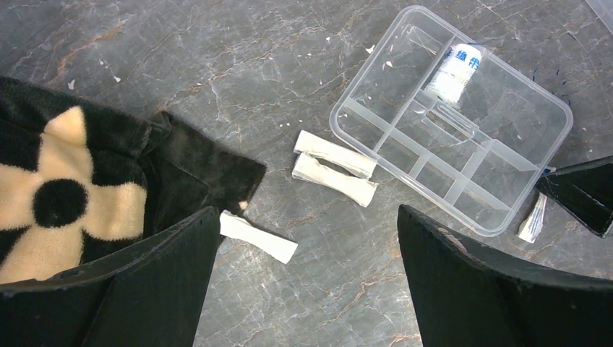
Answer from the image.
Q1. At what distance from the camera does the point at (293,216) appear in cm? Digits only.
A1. 32.3

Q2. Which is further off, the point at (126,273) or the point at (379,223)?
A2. point at (379,223)

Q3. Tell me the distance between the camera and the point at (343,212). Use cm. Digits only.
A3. 32.4

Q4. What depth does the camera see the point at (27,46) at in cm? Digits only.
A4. 32.3

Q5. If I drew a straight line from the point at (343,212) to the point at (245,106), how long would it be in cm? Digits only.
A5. 15.0

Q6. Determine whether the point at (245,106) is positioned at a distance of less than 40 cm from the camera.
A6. yep

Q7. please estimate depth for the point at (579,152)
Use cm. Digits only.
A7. 33.1

